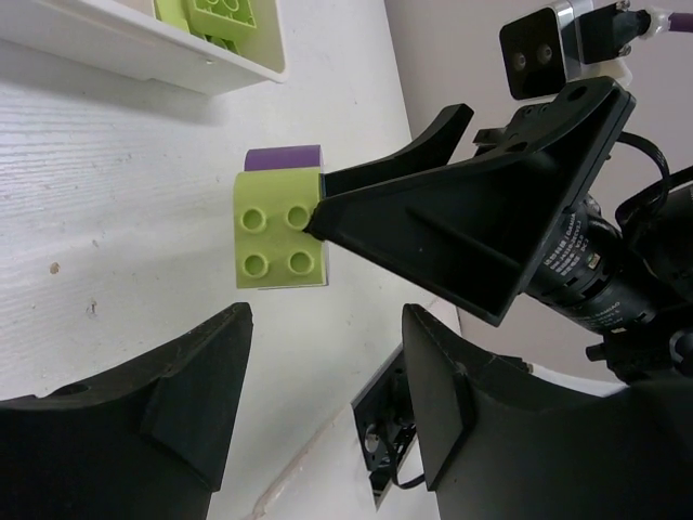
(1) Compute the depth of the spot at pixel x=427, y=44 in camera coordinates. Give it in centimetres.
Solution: 66.7 cm.
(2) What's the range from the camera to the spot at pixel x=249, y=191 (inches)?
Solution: 6.1 in.
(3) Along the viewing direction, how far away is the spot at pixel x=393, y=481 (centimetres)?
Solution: 47.3 cm.
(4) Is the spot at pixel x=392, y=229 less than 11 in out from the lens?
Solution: Yes.
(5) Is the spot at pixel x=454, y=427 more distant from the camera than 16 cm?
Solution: No.
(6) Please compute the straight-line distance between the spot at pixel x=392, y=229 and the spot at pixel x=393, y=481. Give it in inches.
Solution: 16.1 in.
